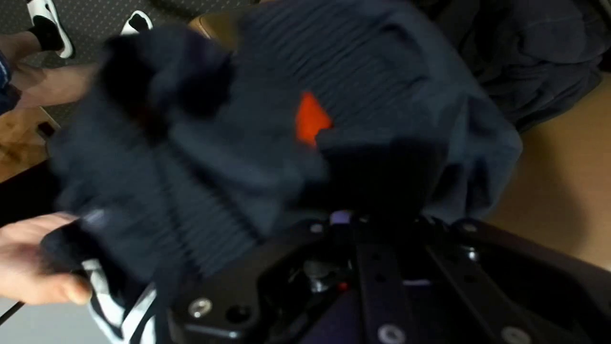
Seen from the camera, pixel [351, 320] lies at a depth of 8.3 centimeters.
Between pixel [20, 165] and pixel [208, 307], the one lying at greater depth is pixel [20, 165].
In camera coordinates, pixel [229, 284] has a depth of 9.3 centimeters.
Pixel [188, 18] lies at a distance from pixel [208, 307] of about 138.1 centimeters.
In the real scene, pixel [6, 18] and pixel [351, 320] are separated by 189.7 centimeters, point to point.
